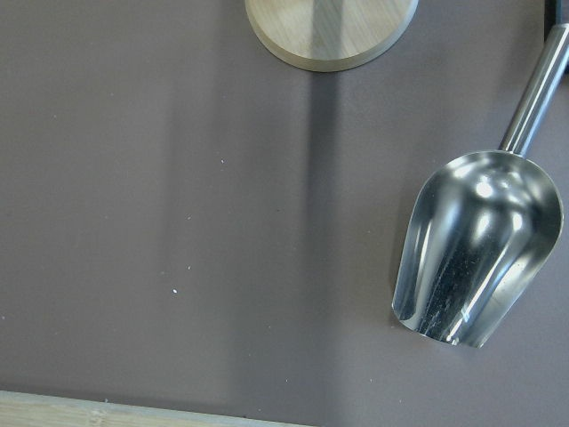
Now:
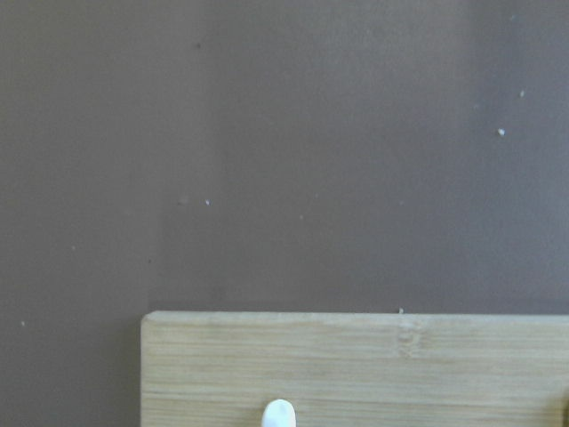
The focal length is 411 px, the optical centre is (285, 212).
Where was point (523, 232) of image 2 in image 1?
[181, 357]
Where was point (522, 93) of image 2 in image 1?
[189, 268]
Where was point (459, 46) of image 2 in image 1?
[157, 234]
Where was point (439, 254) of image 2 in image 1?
[132, 366]
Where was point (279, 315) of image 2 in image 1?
[31, 397]
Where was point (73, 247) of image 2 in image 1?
out of view
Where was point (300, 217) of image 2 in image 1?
[56, 333]
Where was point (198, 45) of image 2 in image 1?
[9, 216]
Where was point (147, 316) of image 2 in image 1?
out of view
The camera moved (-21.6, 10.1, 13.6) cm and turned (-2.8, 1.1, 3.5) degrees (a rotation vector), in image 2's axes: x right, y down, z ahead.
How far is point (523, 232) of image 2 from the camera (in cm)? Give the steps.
Same point in image 1: (181, 357)
Lens distortion: small
Without the rotation = (181, 357) rotated by (2.8, -1.1, -3.5) degrees = (183, 342)
Disparity in x = 183 − 523 = -340 px
Pixels from centre = 183 − 285 = -102 px
Depth = (focal length × move right − pixels from centre × move ahead) / disparity = (411 × (-21.6) − (-102) × 13.6) / (-340) = (-8877.6 − (-1387.2)) / (-340) = -7490.4 / (-340) = 22.0 cm
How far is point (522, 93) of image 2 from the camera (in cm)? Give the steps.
Same point in image 1: (189, 268)
Lens distortion: small
Without the rotation = (189, 268) rotated by (2.8, -1.1, -3.5) degrees = (184, 254)
Disparity in x = 184 − 522 = -338 px
Pixels from centre = 184 − 285 = -101 px
Depth = (focal length × move right − pixels from centre × move ahead) / disparity = (411 × (-21.6) − (-101) × 13.6) / (-338) = (-8877.6 − (-1373.6)) / (-338) = -7504 / (-338) = 22.2 cm
